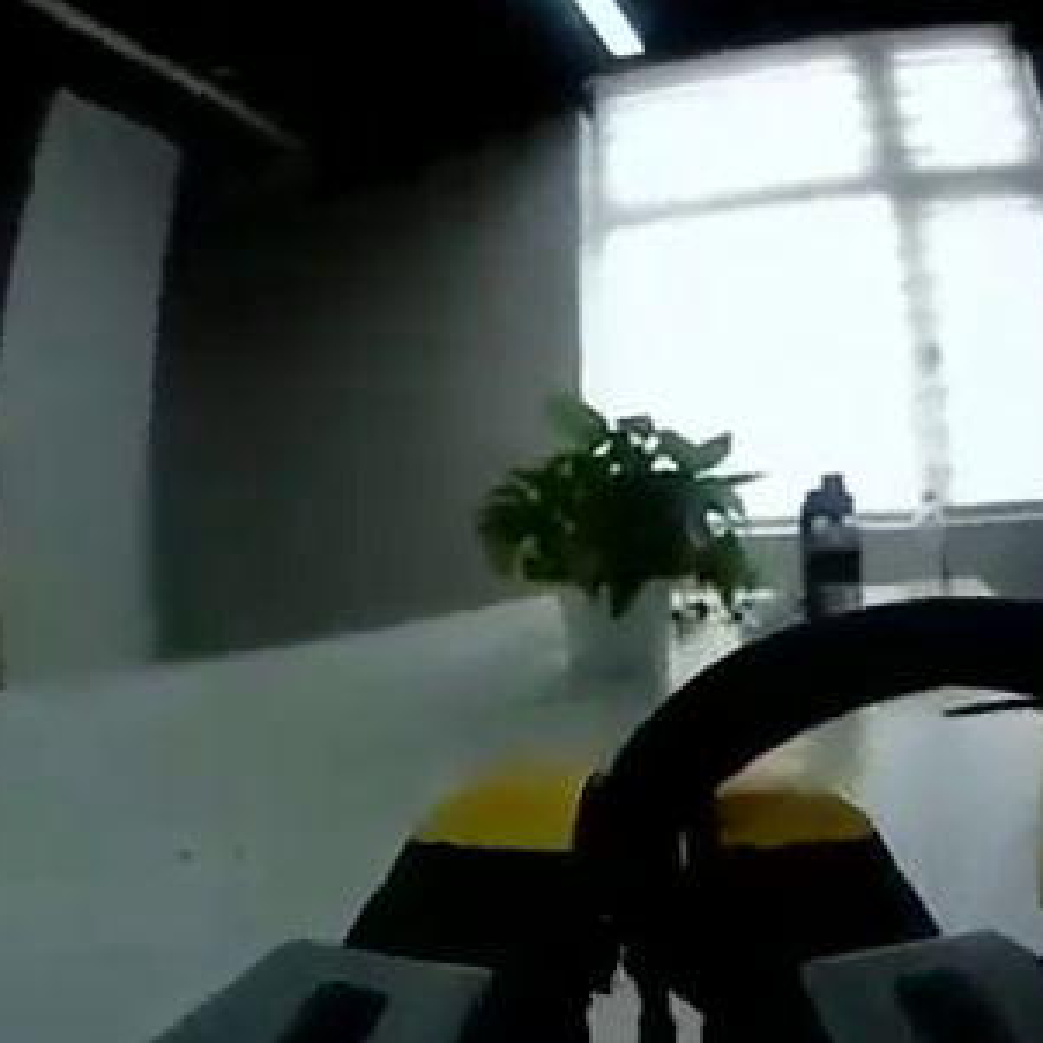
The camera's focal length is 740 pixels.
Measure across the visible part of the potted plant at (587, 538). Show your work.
True span ≈ 38.3 cm
Edges: (479, 513), (749, 577)
Span in the image = √((749 − 479)² + (577 − 513)²) = 277 px
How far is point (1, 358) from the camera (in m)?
1.829
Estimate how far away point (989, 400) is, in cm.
211.0
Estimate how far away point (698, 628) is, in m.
1.274
